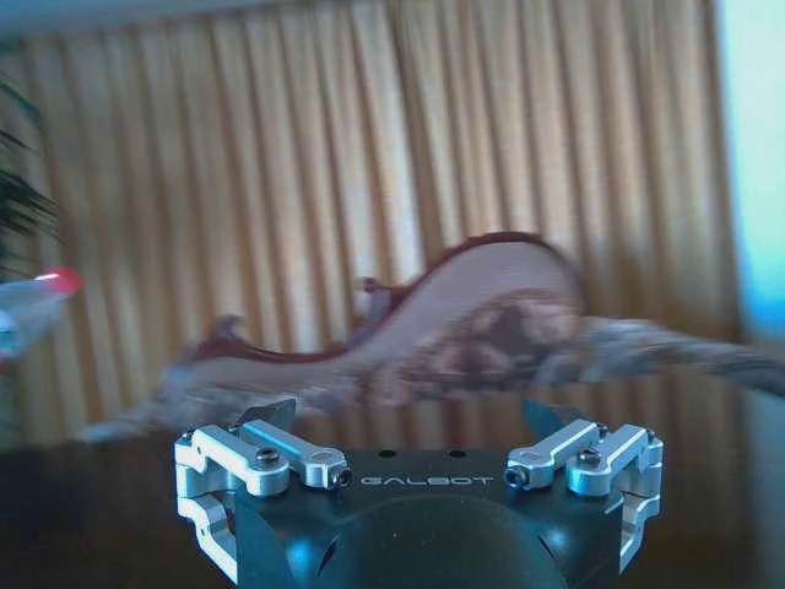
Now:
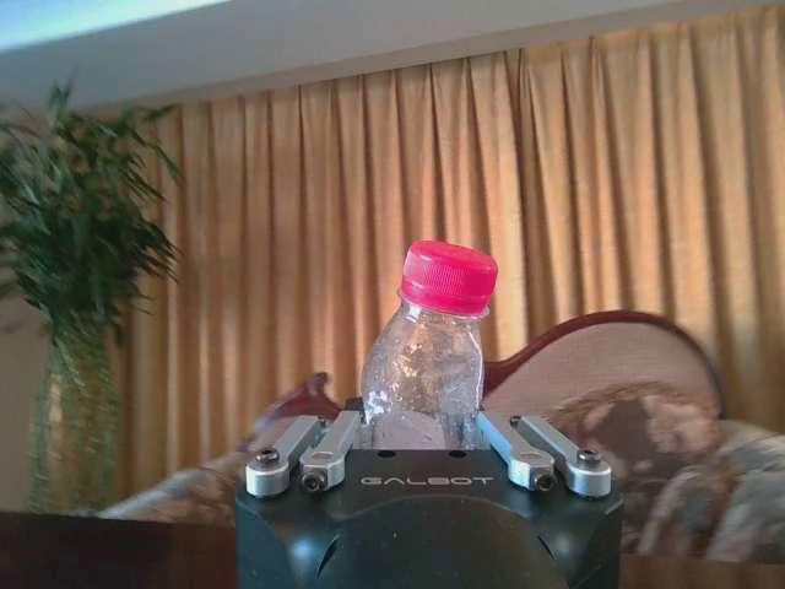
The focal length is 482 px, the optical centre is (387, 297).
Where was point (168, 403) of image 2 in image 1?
[63, 369]
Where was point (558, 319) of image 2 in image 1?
[447, 244]
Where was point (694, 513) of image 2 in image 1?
[560, 382]
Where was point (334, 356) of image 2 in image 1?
[240, 299]
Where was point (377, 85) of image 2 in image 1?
[255, 19]
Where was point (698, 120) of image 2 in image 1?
[558, 58]
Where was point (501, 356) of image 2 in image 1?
[398, 281]
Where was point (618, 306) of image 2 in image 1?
[498, 228]
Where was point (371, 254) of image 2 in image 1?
[266, 197]
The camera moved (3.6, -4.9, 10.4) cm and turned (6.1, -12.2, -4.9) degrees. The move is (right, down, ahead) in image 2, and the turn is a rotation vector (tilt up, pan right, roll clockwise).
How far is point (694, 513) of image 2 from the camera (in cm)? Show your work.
Match in image 1: (560, 382)
Lens distortion: small
With the camera's turn undone = (560, 382) rotated by (-6.1, 12.2, 4.9) degrees = (683, 470)
Shift in y = 470 - 513 = -43 px
Pixels from centre = 470 - 297 = 173 px
Depth = (focal length · move down - pixels from centre · move ahead) / shift = (482 · (-4.9) - 173 · 10.4) / (-43) = (-2361.8 - 1799.2) / (-43) = -4161 / (-43) = 96.8 cm
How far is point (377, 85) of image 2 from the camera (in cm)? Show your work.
Match in image 1: (255, 19)
Lens distortion: small
With the camera's turn undone = (255, 19) rotated by (-6.1, 12.2, 4.9) degrees = (385, 85)
Shift in x = 385 - 377 = 8 px, too small to triangulate
Depth by eye ≈ 242.3 cm
